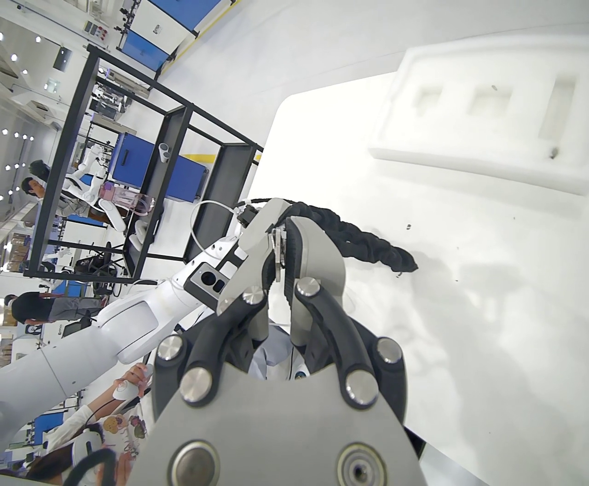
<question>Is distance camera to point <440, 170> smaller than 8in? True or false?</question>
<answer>false</answer>
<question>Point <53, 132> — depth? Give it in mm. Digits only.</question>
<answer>4641</answer>
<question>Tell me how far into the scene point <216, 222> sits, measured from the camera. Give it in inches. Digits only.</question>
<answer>50.7</answer>
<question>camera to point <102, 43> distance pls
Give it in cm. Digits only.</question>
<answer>456.6</answer>
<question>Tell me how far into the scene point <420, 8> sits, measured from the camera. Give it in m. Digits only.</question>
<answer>1.121</answer>
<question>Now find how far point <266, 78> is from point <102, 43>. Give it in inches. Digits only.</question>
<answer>219.3</answer>
